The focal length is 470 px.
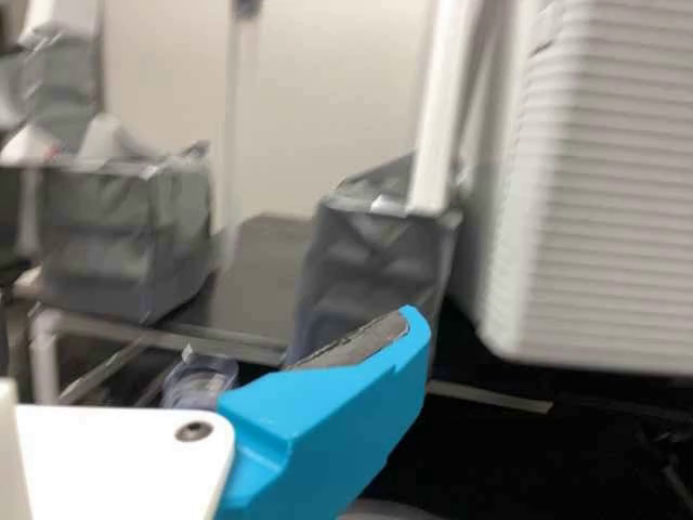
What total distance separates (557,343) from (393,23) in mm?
689

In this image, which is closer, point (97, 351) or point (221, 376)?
point (221, 376)

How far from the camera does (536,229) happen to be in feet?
0.80

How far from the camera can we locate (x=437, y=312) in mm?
286

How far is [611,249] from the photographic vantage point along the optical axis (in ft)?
0.80

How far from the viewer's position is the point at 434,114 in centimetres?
25.9

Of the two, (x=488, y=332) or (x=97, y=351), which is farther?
(x=97, y=351)

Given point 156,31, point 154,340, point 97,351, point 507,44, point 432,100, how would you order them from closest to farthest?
point 432,100 < point 507,44 < point 154,340 < point 97,351 < point 156,31

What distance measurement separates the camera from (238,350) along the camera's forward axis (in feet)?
1.14

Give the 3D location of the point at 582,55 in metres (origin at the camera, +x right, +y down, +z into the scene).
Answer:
(0.110, -0.096, 0.224)

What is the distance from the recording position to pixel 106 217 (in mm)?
336

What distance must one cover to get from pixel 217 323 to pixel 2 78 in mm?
216

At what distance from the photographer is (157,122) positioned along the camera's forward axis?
94.3cm

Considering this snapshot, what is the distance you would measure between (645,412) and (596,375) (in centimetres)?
3.8

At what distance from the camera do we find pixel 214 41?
873 millimetres

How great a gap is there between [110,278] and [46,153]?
0.10 metres

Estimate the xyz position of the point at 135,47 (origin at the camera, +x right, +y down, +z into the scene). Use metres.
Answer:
(-0.402, -0.410, 0.916)

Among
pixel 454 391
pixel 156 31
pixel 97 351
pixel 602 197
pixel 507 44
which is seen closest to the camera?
pixel 602 197

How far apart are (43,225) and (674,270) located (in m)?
0.40

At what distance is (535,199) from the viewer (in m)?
0.24

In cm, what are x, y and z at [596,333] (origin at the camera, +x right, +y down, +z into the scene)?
(13.3, 3.8, 25.4)

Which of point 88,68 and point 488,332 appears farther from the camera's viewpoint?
point 88,68

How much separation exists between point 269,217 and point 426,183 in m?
0.61
